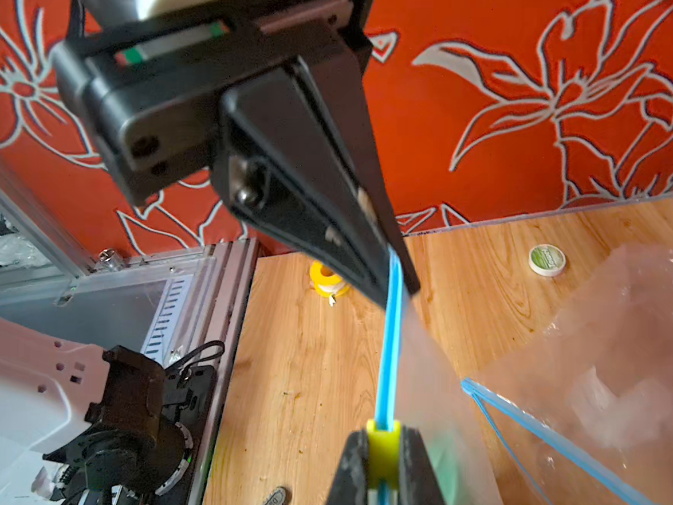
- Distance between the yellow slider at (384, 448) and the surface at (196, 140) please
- about 0.091 m
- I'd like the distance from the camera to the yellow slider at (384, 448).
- about 0.089 m
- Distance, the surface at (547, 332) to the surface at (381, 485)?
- about 0.427 m
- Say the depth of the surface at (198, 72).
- about 0.104 m
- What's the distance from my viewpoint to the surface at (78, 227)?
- about 0.663 m
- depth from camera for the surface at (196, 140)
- about 0.115 m
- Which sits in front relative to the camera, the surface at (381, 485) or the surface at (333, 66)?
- the surface at (381, 485)
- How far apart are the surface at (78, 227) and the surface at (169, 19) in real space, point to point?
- about 0.660 m
